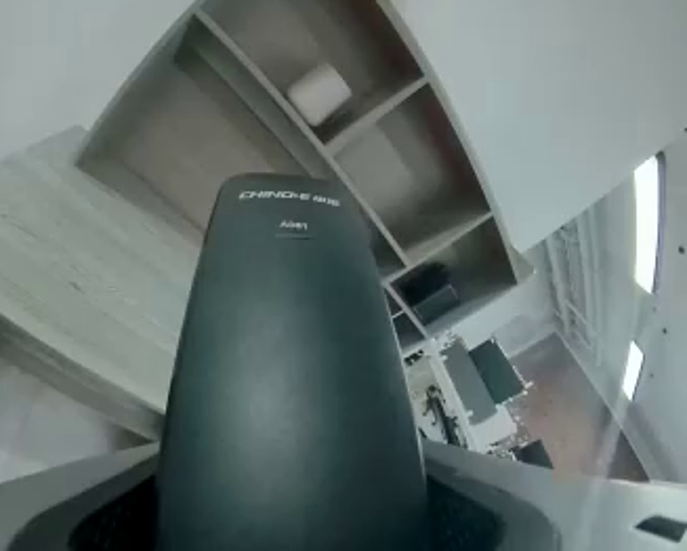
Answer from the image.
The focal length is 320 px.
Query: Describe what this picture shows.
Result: A tilted wide-angle view of a room, with a dark gripper body in the foreground, a compartmented shelf holding a white roll-like object behind it, and a cluttered work area to the right.
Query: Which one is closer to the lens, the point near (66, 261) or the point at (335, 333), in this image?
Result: the point at (335, 333)
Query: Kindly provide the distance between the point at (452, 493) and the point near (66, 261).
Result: 480 mm
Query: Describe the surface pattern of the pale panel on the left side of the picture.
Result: Light wood grain
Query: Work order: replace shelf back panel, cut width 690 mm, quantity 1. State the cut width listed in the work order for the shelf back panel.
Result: 690 mm
